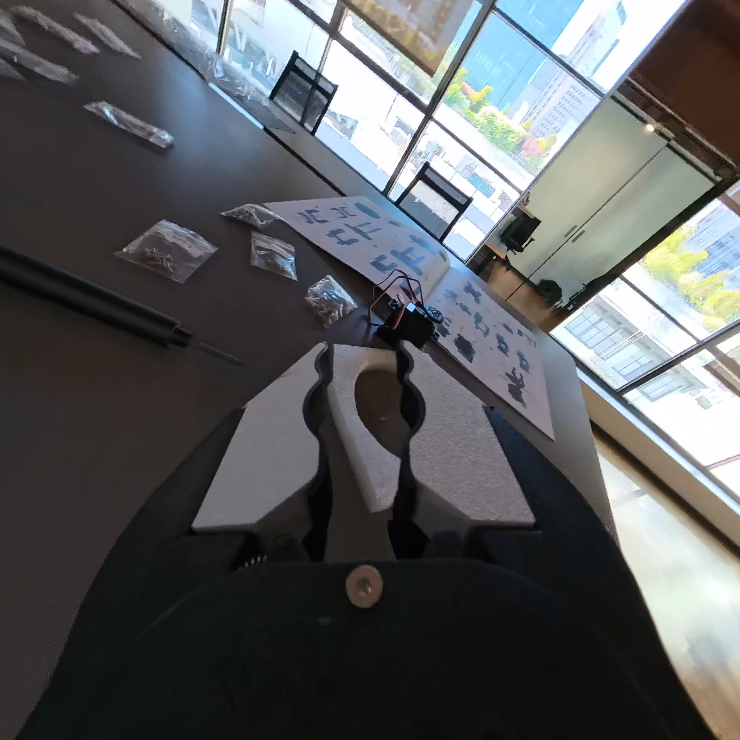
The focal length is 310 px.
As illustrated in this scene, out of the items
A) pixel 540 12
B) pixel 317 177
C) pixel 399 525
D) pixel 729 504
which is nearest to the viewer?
pixel 399 525

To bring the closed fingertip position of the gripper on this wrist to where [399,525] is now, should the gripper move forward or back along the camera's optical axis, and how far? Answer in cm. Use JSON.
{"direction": "forward", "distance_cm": 2.1}

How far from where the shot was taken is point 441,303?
41.9 centimetres

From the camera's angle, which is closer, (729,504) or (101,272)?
(101,272)

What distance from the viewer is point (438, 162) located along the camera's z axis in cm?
312.8

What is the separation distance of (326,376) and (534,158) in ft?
11.91

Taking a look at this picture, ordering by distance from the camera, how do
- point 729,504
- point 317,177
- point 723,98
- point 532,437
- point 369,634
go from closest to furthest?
point 369,634 < point 532,437 < point 317,177 < point 723,98 < point 729,504

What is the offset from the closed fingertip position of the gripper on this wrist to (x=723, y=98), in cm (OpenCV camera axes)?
(224.5, -171.1, 181.8)

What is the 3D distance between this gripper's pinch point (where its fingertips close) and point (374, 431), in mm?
83

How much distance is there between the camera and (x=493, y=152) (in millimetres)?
2915

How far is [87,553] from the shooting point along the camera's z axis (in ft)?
0.35

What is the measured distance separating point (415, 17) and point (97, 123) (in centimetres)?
378.8

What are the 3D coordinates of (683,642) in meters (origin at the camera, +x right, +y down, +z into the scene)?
(1.928, 1.677, 1.912)

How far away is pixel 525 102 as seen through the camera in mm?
2670

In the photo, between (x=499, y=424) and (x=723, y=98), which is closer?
(x=499, y=424)

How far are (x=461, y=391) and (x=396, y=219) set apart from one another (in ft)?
1.74

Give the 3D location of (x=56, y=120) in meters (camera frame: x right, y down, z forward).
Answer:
(-0.248, -0.197, 0.245)

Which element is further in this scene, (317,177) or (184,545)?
(317,177)

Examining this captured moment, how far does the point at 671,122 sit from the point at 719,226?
97.0 centimetres

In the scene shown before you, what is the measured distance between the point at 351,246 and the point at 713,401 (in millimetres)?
4348

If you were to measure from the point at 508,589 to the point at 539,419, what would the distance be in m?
0.36

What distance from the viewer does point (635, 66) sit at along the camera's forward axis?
2061 millimetres

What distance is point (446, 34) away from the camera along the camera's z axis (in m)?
2.66

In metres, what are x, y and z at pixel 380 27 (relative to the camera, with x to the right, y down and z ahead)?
(0.100, -3.112, 2.818)

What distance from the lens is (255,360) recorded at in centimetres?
19.8

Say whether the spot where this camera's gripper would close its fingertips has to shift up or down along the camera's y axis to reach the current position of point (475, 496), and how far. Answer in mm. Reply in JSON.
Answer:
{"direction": "down", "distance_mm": 41}

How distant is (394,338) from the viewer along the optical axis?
11.25 inches
